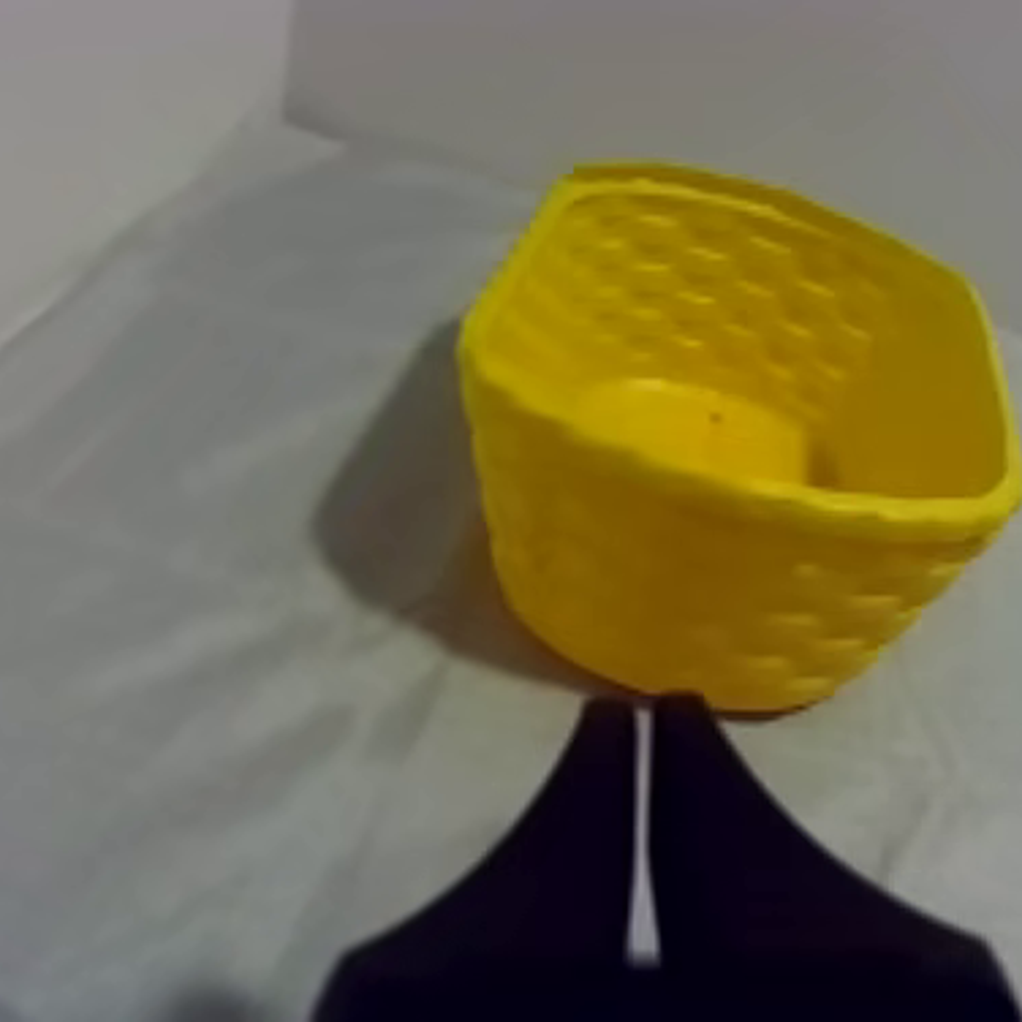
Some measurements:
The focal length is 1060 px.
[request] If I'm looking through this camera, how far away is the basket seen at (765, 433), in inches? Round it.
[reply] 20 inches
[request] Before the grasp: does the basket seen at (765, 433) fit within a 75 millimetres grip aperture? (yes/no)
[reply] no
